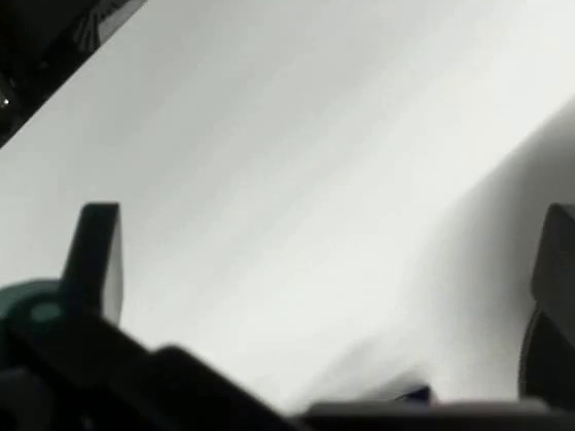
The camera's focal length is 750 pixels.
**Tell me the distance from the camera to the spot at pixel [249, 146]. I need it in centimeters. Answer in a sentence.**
Looking through the camera, the spot at pixel [249, 146] is about 35.6cm away.

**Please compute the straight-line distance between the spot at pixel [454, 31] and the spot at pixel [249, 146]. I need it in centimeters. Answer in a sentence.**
The direct distance between the spot at pixel [454, 31] and the spot at pixel [249, 146] works out to 10.3cm.

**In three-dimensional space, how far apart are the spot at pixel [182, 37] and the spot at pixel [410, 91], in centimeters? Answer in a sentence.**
The segment joining the spot at pixel [182, 37] and the spot at pixel [410, 91] has a length of 10.9cm.

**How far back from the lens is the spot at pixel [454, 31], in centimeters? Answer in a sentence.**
The z-distance from the camera to the spot at pixel [454, 31] is 33.2cm.

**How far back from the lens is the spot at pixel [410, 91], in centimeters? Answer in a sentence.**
The spot at pixel [410, 91] has a depth from the camera of 34.0cm.

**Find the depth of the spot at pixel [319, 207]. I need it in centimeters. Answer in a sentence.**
The spot at pixel [319, 207] has a depth from the camera of 35.5cm.

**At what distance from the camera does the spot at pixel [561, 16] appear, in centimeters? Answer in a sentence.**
The photo places the spot at pixel [561, 16] at a depth of 32.4cm.

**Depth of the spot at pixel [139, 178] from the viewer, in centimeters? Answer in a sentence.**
The spot at pixel [139, 178] has a depth from the camera of 36.9cm.

